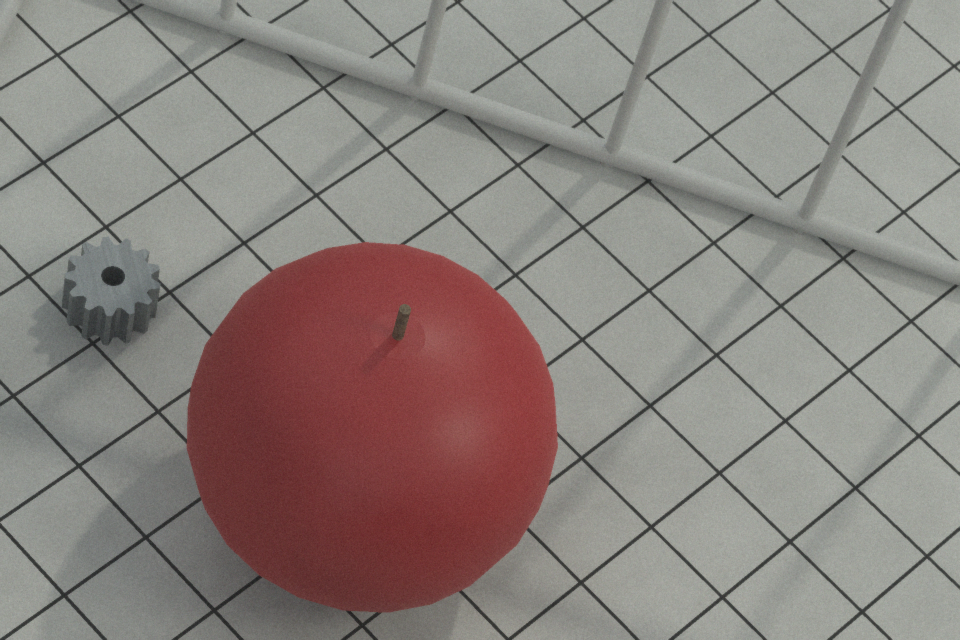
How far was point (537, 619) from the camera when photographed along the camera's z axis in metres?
0.682

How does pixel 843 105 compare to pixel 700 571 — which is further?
pixel 843 105

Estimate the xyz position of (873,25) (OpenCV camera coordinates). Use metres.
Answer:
(0.105, -0.079, 0.798)

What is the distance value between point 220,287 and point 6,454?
69mm

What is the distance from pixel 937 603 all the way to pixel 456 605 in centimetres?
11.5

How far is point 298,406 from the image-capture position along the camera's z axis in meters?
0.622

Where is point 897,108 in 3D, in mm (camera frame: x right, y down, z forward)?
(109, -55, 784)

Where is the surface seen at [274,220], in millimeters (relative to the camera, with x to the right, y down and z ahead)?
(-50, -24, 730)

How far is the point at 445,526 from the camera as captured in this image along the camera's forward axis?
62.7 cm

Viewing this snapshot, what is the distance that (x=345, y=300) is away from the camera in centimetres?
63.2

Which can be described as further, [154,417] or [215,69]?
[215,69]

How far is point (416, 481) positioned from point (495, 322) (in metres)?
0.042

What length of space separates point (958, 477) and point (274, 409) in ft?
0.618

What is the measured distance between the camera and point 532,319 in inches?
28.63

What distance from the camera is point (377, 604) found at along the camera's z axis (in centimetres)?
64.4

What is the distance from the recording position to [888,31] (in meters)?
0.688

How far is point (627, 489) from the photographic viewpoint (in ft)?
2.314

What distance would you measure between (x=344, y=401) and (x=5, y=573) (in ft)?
0.322

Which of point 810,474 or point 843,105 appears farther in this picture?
point 843,105

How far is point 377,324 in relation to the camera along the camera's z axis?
2.061 feet

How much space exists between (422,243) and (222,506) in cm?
11.9
